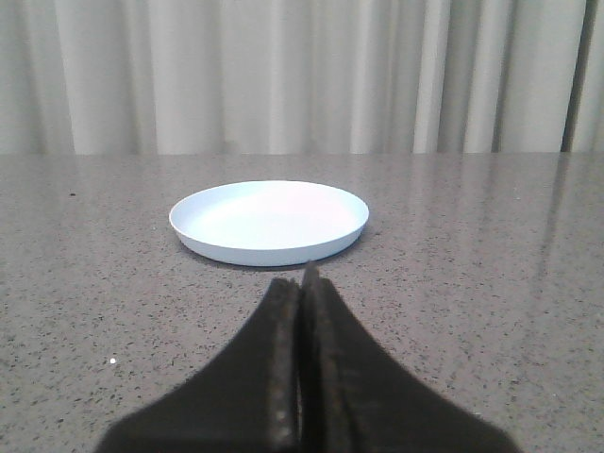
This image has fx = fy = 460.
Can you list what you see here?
There is a shallow white dish on a speckled brownish-grey surface, a pale backdrop with vertical folds or ridges, and a dark blurry gripper part in front.

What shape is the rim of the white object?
Round or oval

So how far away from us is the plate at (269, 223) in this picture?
46.1 cm

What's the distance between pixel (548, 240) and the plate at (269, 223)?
25.7 cm

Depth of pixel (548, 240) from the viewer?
41.5 cm

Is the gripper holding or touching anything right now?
No, nothing

